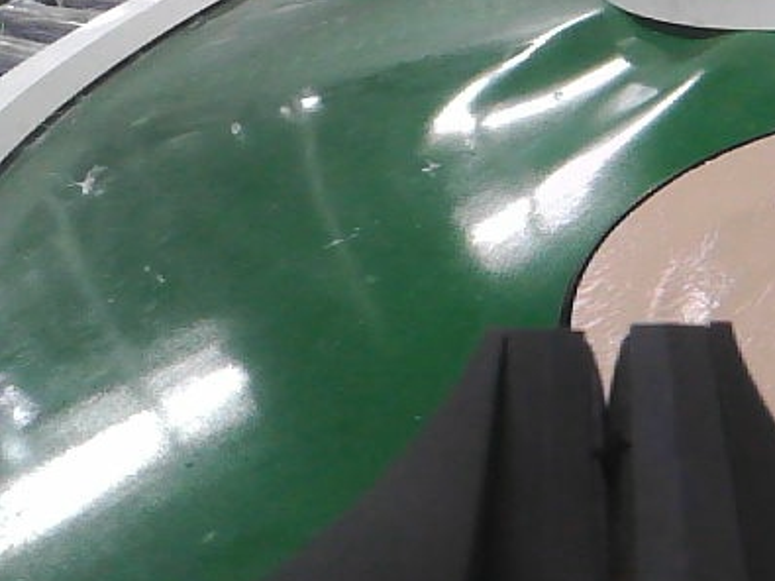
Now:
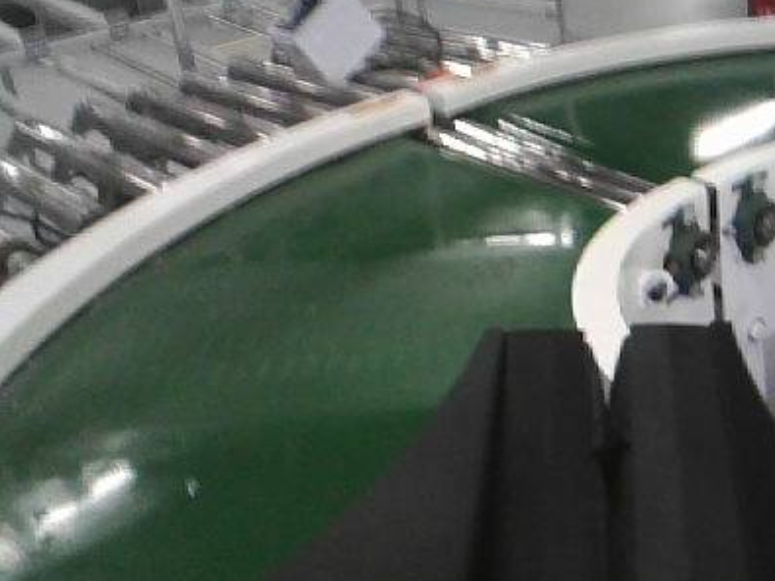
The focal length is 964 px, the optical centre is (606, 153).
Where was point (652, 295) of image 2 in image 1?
out of view
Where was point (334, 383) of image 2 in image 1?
[364, 56]
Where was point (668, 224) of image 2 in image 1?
out of view
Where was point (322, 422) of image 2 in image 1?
[355, 80]
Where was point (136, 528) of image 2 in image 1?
[189, 169]
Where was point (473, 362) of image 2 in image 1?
on the gripper
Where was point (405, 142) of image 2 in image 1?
out of view
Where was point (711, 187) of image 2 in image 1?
out of view
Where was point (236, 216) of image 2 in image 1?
out of view
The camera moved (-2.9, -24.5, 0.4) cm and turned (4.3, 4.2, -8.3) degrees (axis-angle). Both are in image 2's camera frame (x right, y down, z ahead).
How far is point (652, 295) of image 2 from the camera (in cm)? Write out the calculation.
Match in image 1: out of view, so can't triangulate
Depth by eye ≈ 91.9 cm
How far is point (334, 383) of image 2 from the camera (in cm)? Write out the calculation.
Match in image 1: (364, 56)
Lens distortion: small
Corrected for the turn = (364, 56) rotated by (-4.3, -4.2, 8.3) degrees = (301, 88)
Parallax in y = 88 − 383 = -295 px
Pixels from centre = 88 − 153 = -65 px
Depth = (focal length × move down − pixels from centre × move ahead) ÷ parallax = (964 × (-24.5) − (-65) × 0.4) ÷ (-295) = (-23618 − (-26)) ÷ (-295) = -23592 ÷ (-295) = 80.0 cm
